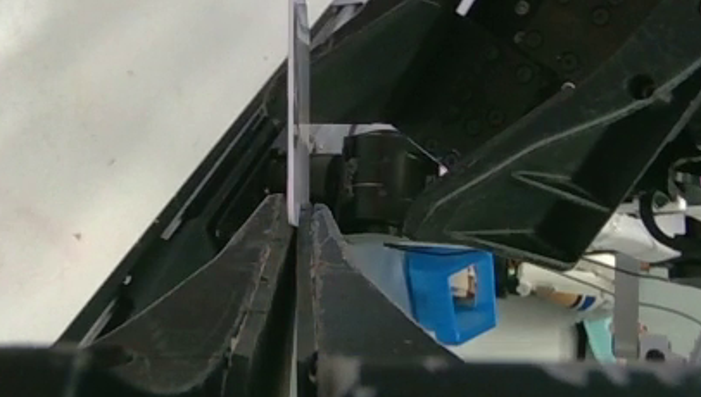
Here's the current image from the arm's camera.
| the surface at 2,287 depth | 14.4 inches |
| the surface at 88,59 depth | 16.5 inches |
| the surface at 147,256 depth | 19.0 inches |
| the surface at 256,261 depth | 4.2 inches |
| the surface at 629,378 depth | 1.3 inches |
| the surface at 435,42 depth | 10.5 inches |
